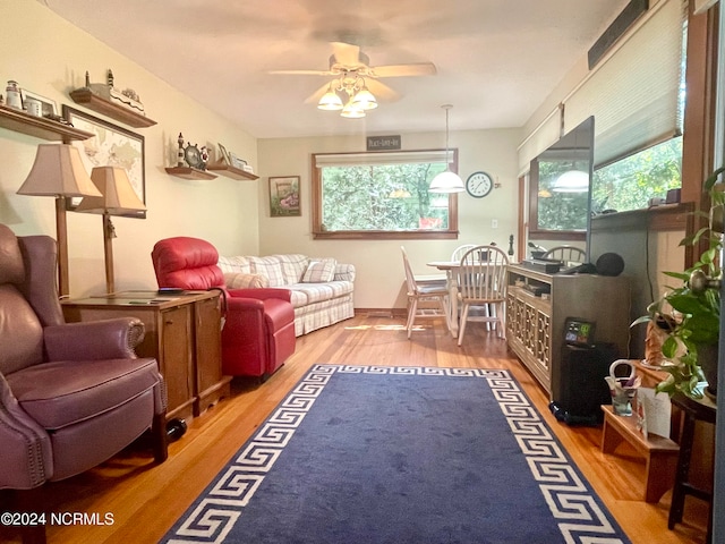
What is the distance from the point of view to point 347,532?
1.36 m

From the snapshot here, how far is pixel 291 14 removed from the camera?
2504 mm

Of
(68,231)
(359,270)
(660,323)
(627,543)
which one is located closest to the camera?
(627,543)

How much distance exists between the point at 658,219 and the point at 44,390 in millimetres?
2781

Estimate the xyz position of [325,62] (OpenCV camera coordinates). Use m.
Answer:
(-0.29, -1.65, 3.24)

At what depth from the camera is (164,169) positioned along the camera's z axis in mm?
3619

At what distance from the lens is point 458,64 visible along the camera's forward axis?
326 centimetres

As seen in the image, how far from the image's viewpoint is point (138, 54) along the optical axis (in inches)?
122

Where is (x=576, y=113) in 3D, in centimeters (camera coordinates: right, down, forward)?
(172, -127, 331)

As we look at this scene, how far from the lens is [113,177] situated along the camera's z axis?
7.52 feet

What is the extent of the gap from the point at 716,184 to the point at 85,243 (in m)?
3.37

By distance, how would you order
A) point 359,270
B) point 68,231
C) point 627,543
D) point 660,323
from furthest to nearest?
point 359,270 > point 68,231 > point 660,323 > point 627,543

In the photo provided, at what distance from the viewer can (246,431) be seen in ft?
7.00

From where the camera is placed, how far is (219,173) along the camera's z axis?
15.1 feet

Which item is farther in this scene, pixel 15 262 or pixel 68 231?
pixel 68 231

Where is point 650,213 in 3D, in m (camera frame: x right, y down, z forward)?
(1.54, -0.31, 2.20)

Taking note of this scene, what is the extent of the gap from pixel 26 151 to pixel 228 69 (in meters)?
1.63

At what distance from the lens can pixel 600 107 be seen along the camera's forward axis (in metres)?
2.85

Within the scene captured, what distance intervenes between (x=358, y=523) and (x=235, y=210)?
169 inches

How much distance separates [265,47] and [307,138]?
8.61 feet

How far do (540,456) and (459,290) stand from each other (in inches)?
84.6

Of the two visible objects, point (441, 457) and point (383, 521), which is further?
point (441, 457)

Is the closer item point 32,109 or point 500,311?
point 32,109
